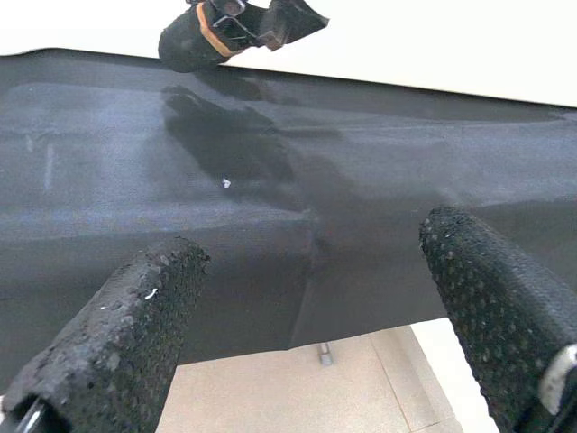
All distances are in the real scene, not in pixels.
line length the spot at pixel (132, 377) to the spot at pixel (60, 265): 13.6 cm
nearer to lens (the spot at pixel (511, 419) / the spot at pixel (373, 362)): the spot at pixel (511, 419)
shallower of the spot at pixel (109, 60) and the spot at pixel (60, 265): the spot at pixel (60, 265)
